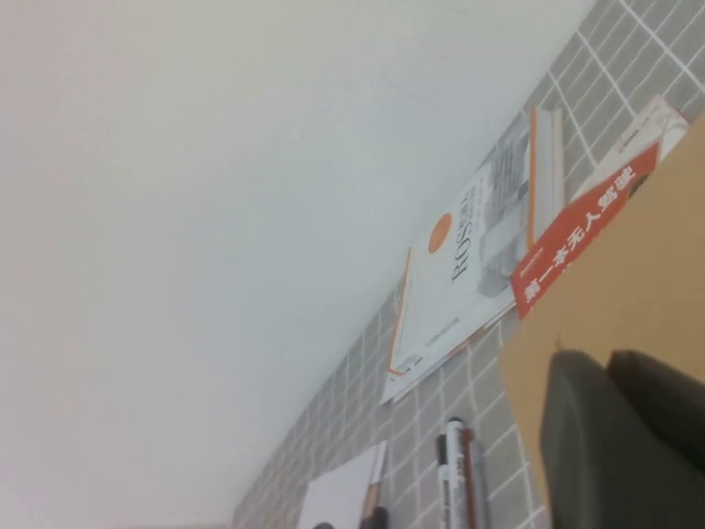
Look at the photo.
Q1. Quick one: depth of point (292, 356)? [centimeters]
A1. I'd say 96.0 cm.

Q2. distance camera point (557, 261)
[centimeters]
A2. Close to 45.7 cm.

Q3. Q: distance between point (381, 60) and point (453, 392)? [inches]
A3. roughly 13.9 in

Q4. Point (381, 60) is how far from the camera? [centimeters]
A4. About 70.1 cm.

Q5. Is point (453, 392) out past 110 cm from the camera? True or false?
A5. False

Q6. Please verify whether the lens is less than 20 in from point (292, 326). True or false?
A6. False

